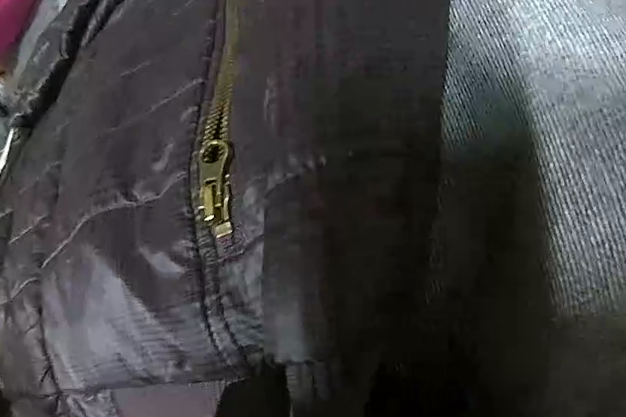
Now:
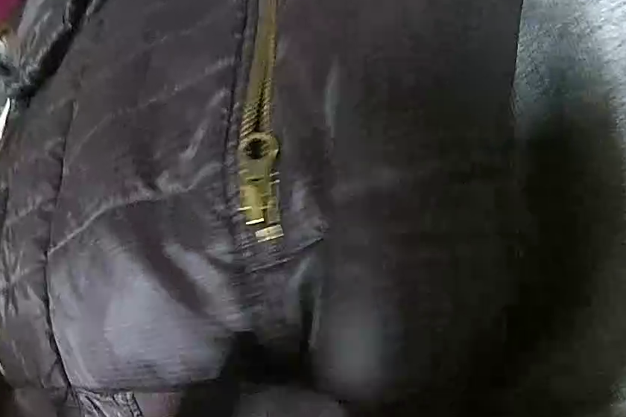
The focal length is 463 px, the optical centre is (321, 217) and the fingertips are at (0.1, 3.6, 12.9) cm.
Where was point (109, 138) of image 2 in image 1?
[93, 156]
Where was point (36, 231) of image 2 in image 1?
[33, 247]
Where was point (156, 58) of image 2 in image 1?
[138, 81]
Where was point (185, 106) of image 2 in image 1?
[159, 122]
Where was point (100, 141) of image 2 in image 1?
[86, 159]
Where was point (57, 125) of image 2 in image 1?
[55, 150]
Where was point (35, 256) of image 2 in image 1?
[31, 270]
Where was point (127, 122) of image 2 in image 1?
[108, 140]
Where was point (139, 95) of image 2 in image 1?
[121, 116]
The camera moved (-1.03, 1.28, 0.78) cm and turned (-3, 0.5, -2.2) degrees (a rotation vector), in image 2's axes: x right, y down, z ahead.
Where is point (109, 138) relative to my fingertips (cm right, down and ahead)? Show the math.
Match in image 1: (93, 156)
Lens distortion: too large to triangulate
Depth ≈ 19.4 cm
Right of the camera ≈ -9.7 cm
Down from the camera ≈ -3.6 cm
Offset = (right, down, depth) - fingertips = (-9.7, -3.6, 19.4) - (0.1, 3.6, 12.9) = (-9.8, -7.2, 6.5) cm
Between the fingers? no
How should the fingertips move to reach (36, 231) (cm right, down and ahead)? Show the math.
Match in image 1: (33, 247)
Lens distortion: too large to triangulate
Depth ≈ 23.8 cm
Right of the camera ≈ -16.9 cm
Down from the camera ≈ 0.8 cm
Offset = (right, down, depth) - fingertips = (-16.9, 0.8, 23.8) - (0.1, 3.6, 12.9) = (-17.0, -2.8, 10.9) cm
Between the fingers? no
